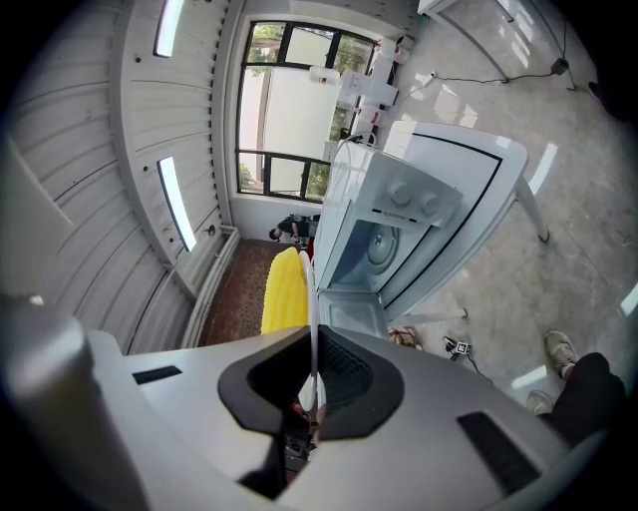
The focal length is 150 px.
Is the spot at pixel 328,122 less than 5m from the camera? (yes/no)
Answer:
yes
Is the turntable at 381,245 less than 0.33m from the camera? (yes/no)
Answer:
no
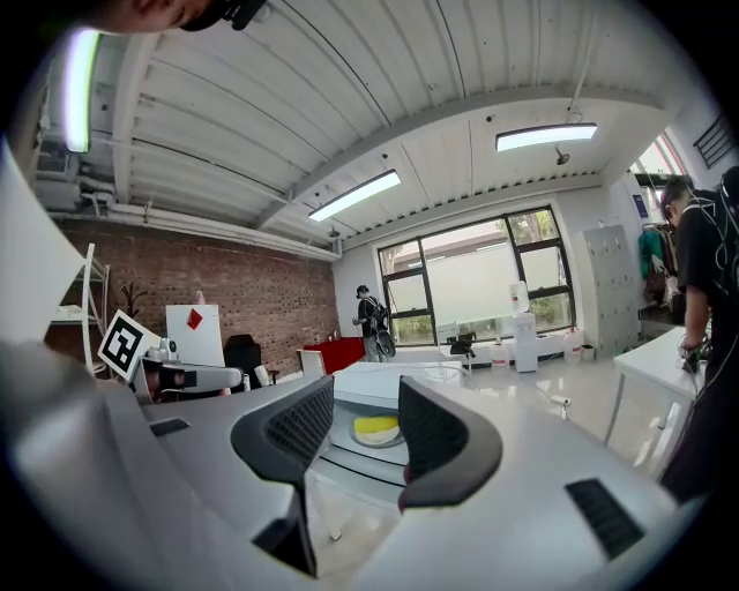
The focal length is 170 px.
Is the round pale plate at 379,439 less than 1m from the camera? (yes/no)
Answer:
yes
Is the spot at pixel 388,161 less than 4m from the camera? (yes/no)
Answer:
yes
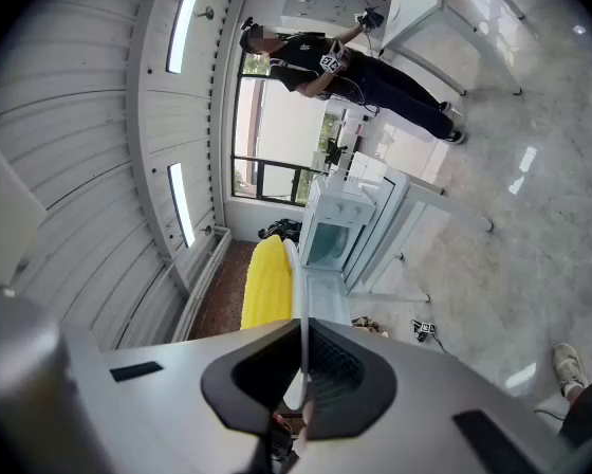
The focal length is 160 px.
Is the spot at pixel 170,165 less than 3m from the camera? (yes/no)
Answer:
yes
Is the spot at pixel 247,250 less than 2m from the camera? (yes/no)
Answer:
no
